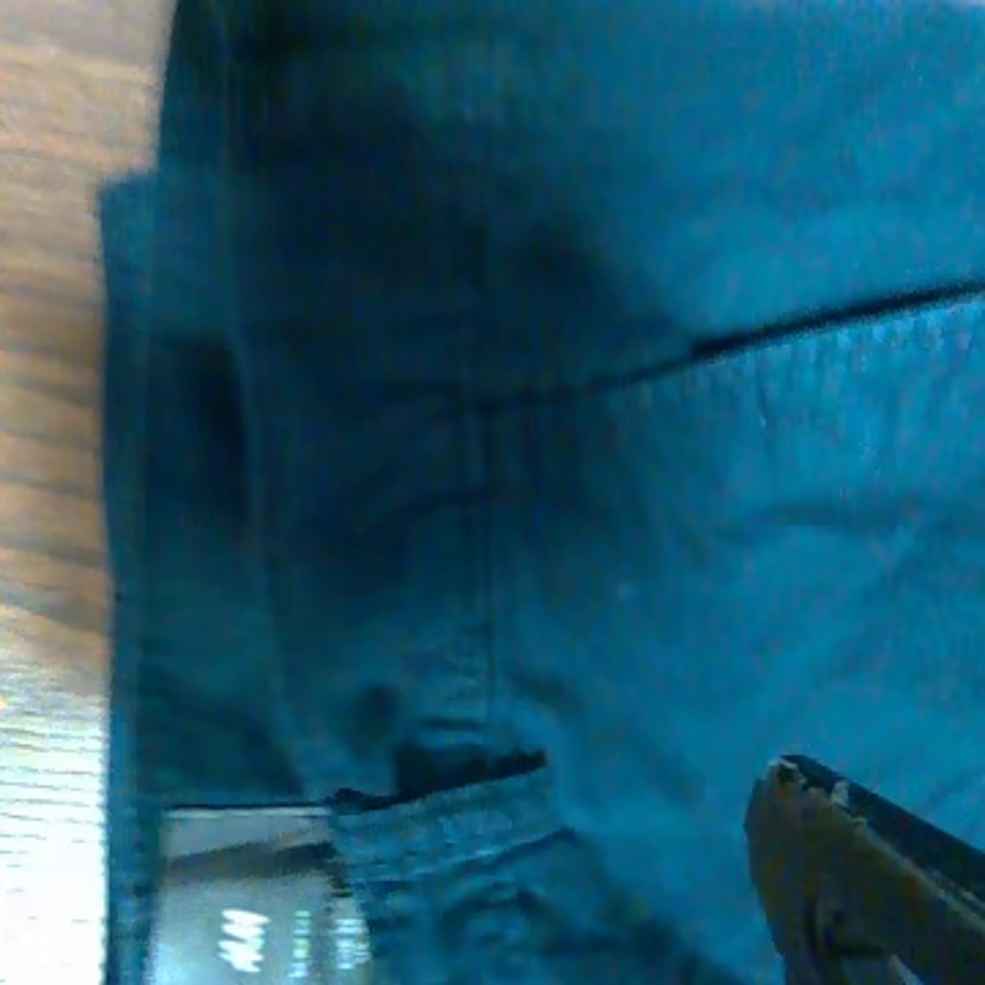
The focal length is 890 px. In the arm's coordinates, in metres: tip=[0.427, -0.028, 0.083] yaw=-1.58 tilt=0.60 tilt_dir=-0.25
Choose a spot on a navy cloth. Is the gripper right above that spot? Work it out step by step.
Navy cloth: pixel (668, 318)
Spot straight below the gripper: (286, 708)
Error right in the picture ≈ 0.087 m
Error up in the picture ≈ 0.089 m
Picture right, in the arm's axes = (cos(yaw), sin(yaw)) = (cos(-1.58), sin(-1.58)) = (-0.009, -1.000)
Picture up, in the arm's axes = (-sin(yaw), cos(yaw)) = (1.000, -0.009)
Move = error right * picture right + error up * picture up = 0.087 * (-0.009, -1.000) + 0.089 * (1.000, -0.009) = (0.088, -0.088) m
New position = tip + move = (0.427, -0.028) + (0.088, -0.088) = (0.515, -0.116) m
Distance to move = sqrt(0.088^2 + (-0.088)^2) = 0.124 m
Lined up (within 0.02 m)? 0.124 >= 0.02, so no
